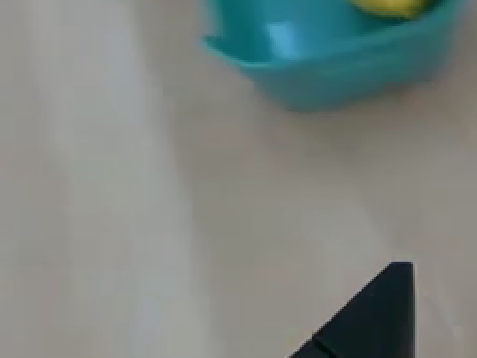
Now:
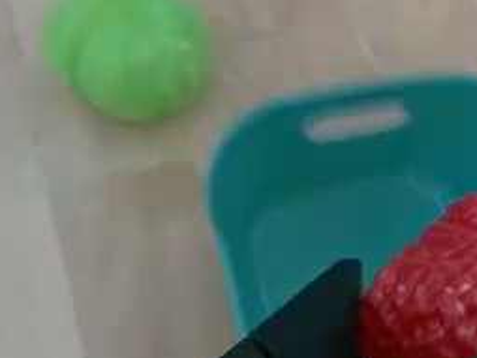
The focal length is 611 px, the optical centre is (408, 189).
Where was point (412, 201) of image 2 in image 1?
out of view
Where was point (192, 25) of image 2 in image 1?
out of view
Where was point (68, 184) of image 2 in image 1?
out of view
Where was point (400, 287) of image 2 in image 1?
moved
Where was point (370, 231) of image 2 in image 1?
out of view
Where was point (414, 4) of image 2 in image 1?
out of view
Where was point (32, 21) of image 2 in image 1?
out of view
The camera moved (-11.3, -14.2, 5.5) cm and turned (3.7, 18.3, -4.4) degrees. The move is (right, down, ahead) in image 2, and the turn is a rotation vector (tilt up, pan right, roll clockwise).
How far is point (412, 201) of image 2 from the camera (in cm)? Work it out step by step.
In image 1: out of view, so can't triangulate
Depth: about 22.1 cm
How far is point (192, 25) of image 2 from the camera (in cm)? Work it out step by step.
In image 1: out of view, so can't triangulate
Depth: about 19.5 cm
